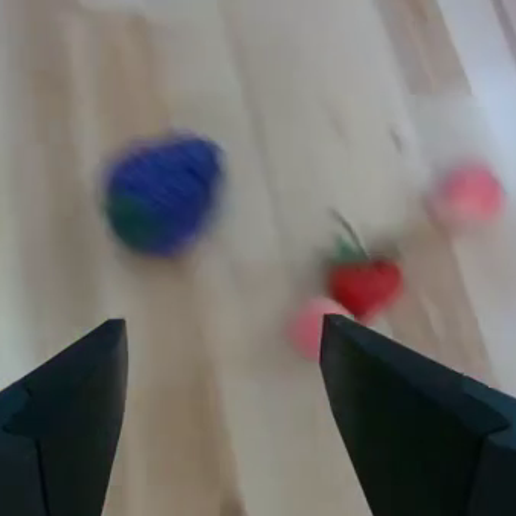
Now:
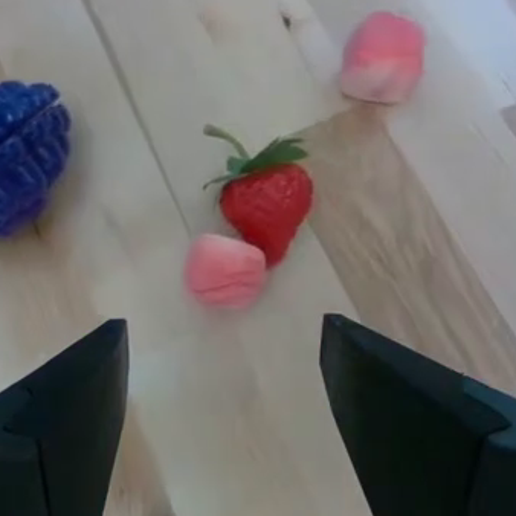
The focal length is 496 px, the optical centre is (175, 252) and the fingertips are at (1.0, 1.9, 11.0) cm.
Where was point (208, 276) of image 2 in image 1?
[312, 329]
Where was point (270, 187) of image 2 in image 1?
[368, 272]
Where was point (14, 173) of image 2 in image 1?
[182, 207]
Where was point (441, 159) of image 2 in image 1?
[488, 282]
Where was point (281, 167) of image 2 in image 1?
[378, 262]
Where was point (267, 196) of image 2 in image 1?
[365, 279]
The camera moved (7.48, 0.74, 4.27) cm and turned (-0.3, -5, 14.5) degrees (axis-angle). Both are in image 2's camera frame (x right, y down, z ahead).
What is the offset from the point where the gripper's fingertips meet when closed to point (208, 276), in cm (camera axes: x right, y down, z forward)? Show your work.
Same point in image 1: (312, 329)
Lens distortion: small
Without the rotation = (312, 329) rotated by (0.3, 5, -14.5) degrees = (375, 285)
Parallax in x = 375 - 208 = 167 px
Pixels from centre = 375 - 175 = 200 px
Depth = (focal length * move right - pixels from centre * move ahead) / parallax = (496 * 7.48 - 200 * 4.27) / 167 = (3710.08 - 854) / 167 = 2856.08 / 167 = 17.1 cm
Right of the camera = (x - centre x) * depth / focal length = (208 - 175) * 17.1 / 496 = 1.1 cm
Down from the camera = (y - centre y) * depth / focal length = (276 - 252) * 17.1 / 496 = 0.8 cm
Offset = (right, down, depth) - fingertips = (1.1, 0.8, 17.1) - (1.0, 1.9, 11.0) = (0.1, -1.1, 6.1) cm
Between the fingers? no
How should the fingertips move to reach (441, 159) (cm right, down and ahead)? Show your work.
Same point in image 1: (488, 282)
Lens distortion: small
Without the rotation = (488, 282) rotated by (0.3, 5, -14.5) degrees = (549, 191)
Parallax in x = 549 - 441 = 108 px
Pixels from centre = 549 - 175 = 374 px
Depth = (focal length * move right - pixels from centre * move ahead) / parallax = (496 * 7.48 - 374 * 4.27) / 108 = (3710.08 - 1596.98) / 108 = 2113.1 / 108 = 19.6 cm
Right of the camera = (x - centre x) * depth / focal length = (441 - 175) * 19.6 / 496 = 10.5 cm
Down from the camera = (y - centre y) * depth / focal length = (159 - 252) * 19.6 / 496 = -3.7 cm
Offset = (right, down, depth) - fingertips = (10.5, -3.7, 19.6) - (1.0, 1.9, 11.0) = (9.5, -5.6, 8.6) cm
Between the fingers? no
